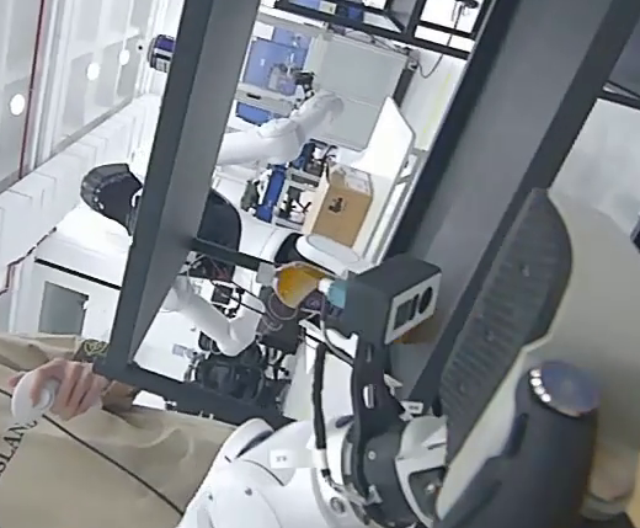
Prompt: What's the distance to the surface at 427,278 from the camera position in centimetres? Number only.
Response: 36.1

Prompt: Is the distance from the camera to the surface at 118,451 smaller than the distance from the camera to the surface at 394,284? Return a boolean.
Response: False

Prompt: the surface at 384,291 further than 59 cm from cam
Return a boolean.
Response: False

